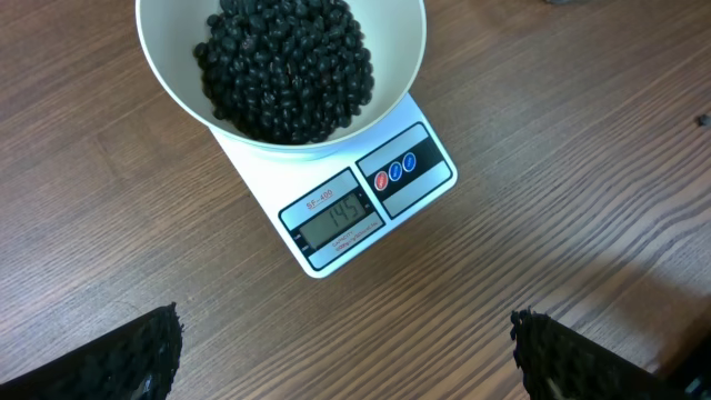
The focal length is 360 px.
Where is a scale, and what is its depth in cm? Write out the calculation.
Pixel: (337, 199)
Opposite edges: (263, 209), (418, 107)
Span in pixels = √((418 - 263)² + (209 - 107)²) = 186 px
Actual span ≈ 15.1 cm
Depth = focal length · actual span / span in pixels = 360 · 15.1 / 186 = 29.2 cm
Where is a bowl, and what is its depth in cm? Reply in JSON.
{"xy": [173, 28], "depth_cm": 22.9}
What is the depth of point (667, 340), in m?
0.336
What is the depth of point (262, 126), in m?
0.253
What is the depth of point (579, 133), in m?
0.350
